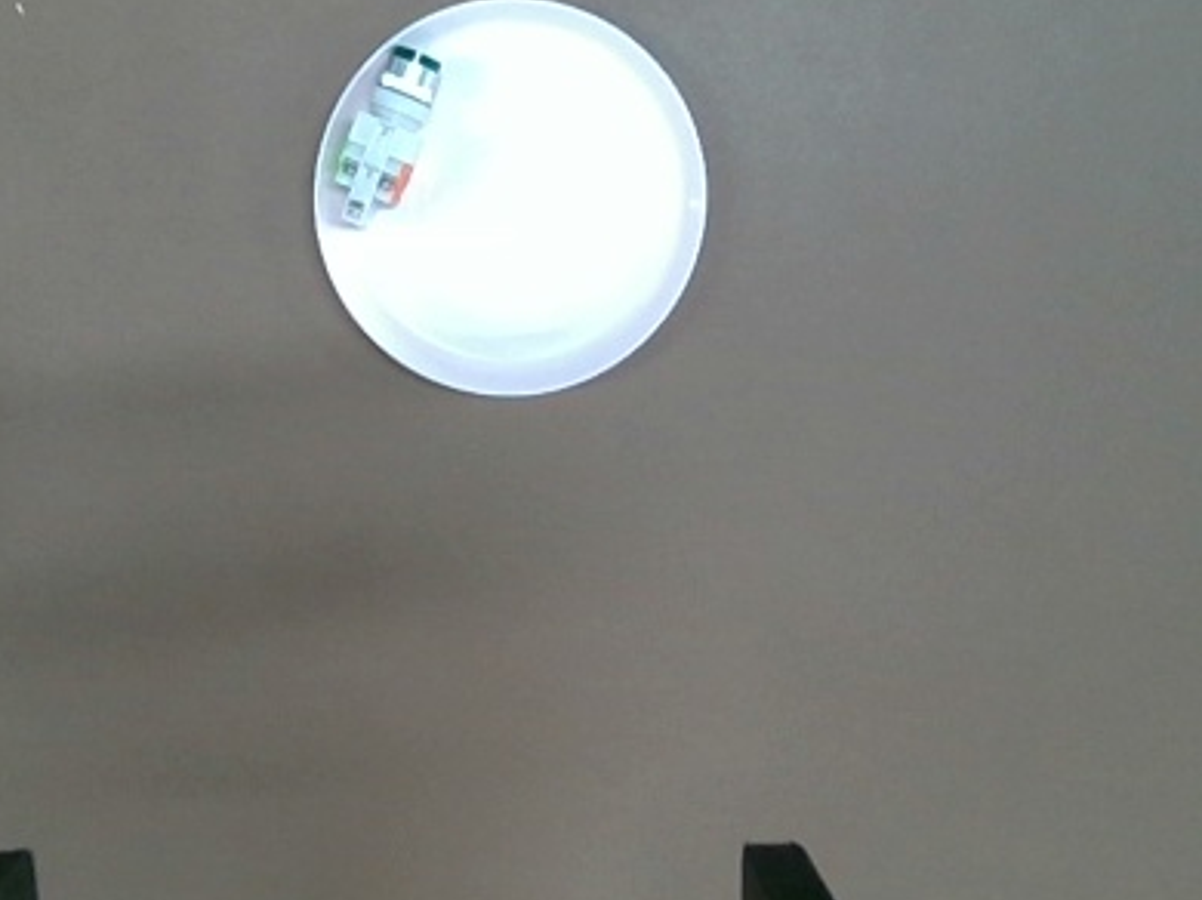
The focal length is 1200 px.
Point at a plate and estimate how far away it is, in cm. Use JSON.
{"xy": [534, 248], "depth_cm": 58.2}
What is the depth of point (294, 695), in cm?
63.4
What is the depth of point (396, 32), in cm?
56.9
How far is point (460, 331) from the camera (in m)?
0.590
